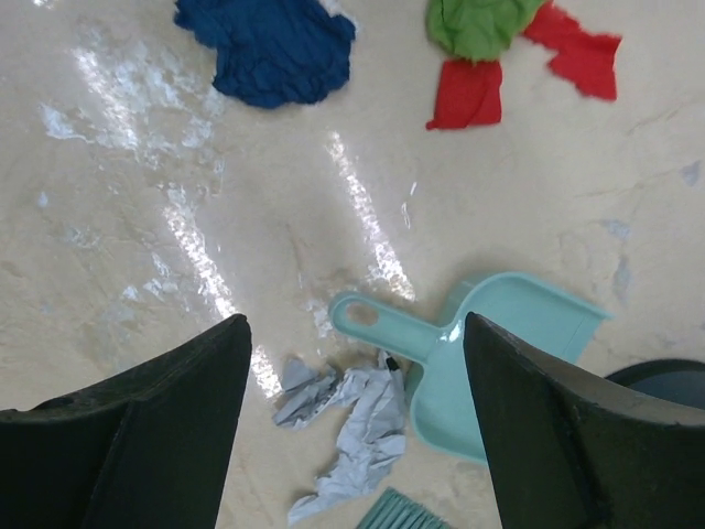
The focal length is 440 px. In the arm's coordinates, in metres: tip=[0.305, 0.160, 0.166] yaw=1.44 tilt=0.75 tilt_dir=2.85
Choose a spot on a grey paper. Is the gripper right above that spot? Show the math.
Grey paper: at (362, 431)
Where the gripper would land: (325, 267)
Error right in the picture ~ 0.027 m
Error up in the picture ~ -0.123 m
Picture right, in the arm's axes = (cos(yaw), sin(yaw)) = (cos(1.44), sin(1.44)) = (0.130, 0.991)
Picture up, in the arm's axes = (-sin(yaw), cos(yaw)) = (-0.991, 0.130)
Move = error right * picture right + error up * picture up = 0.027 * (0.130, 0.991) + (-0.123) * (-0.991, 0.130) = (0.125, 0.011) m
Target = tip + move = (0.305, 0.160) + (0.125, 0.011) = (0.430, 0.171) m
Length of the move = sqrt(0.125**2 + 0.011**2) = 0.125 m
Lined up (within 0.02 m)? 0.125 >= 0.02, so no
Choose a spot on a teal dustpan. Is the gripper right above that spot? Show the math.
Teal dustpan: at (535, 317)
Where the gripper would land: (325, 267)
Error right in the picture ~ 0.156 m
Error up in the picture ~ -0.039 m
Picture right, in the arm's axes = (cos(yaw), sin(yaw)) = (cos(1.44), sin(1.44)) = (0.130, 0.991)
Picture up, in the arm's axes = (-sin(yaw), cos(yaw)) = (-0.991, 0.130)
Move = error right * picture right + error up * picture up = 0.156 * (0.130, 0.991) + (-0.039) * (-0.991, 0.130) = (0.059, 0.150) m
Target = tip + move = (0.305, 0.160) + (0.059, 0.150) = (0.364, 0.310) m
Length of the move = sqrt(0.059**2 + 0.150**2) = 0.161 m
Lined up (within 0.02 m)? 0.161 >= 0.02, so no
